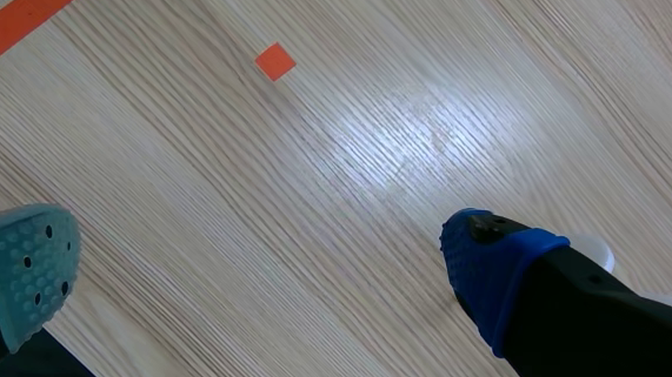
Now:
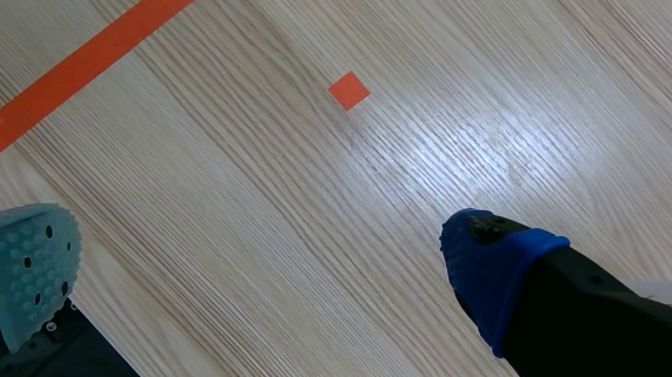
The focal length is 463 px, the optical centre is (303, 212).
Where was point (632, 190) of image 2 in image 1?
[545, 156]
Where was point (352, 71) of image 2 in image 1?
[278, 42]
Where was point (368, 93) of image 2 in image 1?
[295, 64]
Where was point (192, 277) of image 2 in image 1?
[121, 250]
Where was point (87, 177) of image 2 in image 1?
[6, 151]
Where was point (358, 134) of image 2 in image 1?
[286, 104]
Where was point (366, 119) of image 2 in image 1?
[293, 89]
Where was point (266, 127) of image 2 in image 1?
[193, 98]
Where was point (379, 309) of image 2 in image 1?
[311, 275]
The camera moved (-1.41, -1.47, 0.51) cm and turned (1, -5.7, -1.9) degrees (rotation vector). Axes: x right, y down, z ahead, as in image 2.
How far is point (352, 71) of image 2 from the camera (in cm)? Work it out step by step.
In image 1: (278, 42)
Lens distortion: small
With the camera's turn undone = (278, 42) rotated by (-1, 5.7, 1.9) degrees = (330, 51)
Shift in x = 330 − 352 = -22 px
Pixels from centre = 330 − 303 = 27 px
Depth = (focal length × move right − pixels from centre × move ahead) ÷ shift = (463 × (-1.41) − 27 × 0.51) ÷ (-22) = (-652.83 − 13.77) ÷ (-22) = -666.6 ÷ (-22) = 30.3 cm
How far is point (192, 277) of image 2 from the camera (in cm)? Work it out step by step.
In image 1: (121, 250)
Lens distortion: small
With the camera's turn undone = (121, 250) rotated by (-1, 5.7, 1.9) degrees = (171, 252)
Shift in y = 252 − 277 = -25 px
Pixels from centre = 252 − 212 = 40 px
Depth = (focal length × move down − pixels from centre × move ahead) ÷ shift = (463 × (-1.47) − 40 × 0.51) ÷ (-25) = (-680.61 − 20.4) ÷ (-25) = -701.01 ÷ (-25) = 28.0 cm
